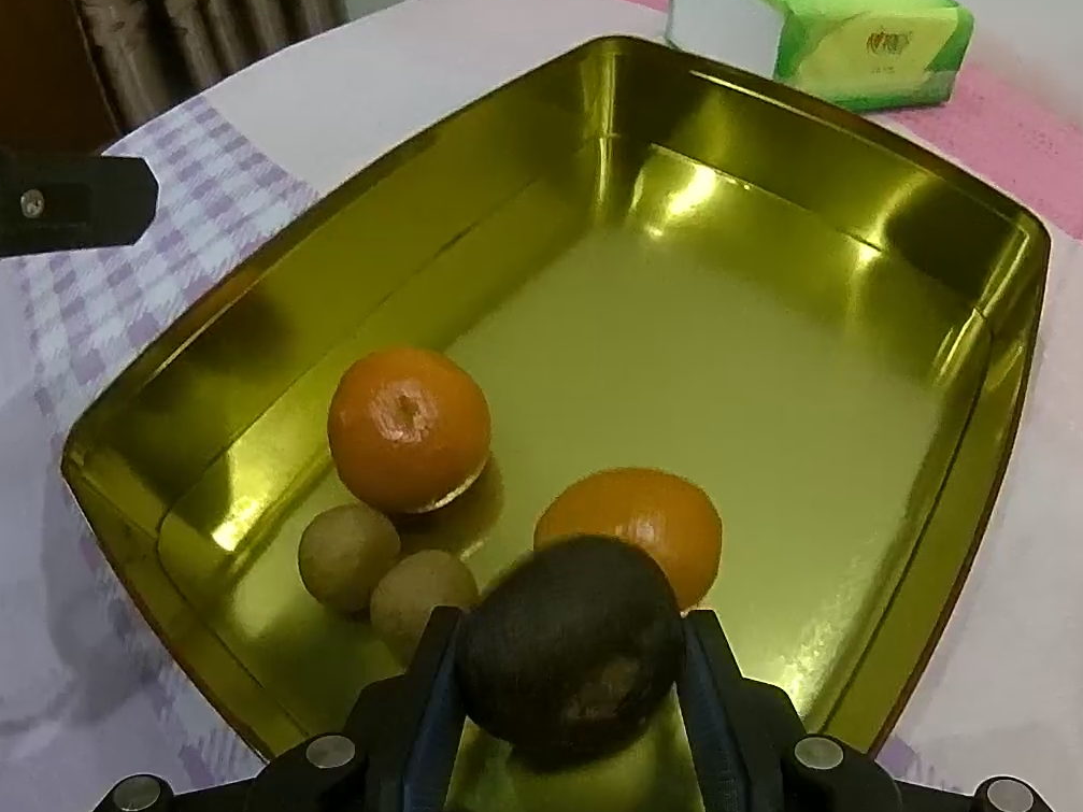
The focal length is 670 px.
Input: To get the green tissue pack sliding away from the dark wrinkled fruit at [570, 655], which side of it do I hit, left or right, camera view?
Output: left
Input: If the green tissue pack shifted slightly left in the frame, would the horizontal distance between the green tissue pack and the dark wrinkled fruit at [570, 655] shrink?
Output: yes
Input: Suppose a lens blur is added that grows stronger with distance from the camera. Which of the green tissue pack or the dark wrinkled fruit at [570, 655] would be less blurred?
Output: the dark wrinkled fruit
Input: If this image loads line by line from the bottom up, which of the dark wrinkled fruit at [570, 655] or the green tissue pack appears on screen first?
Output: the dark wrinkled fruit
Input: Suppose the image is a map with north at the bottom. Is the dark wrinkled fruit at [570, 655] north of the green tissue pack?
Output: yes
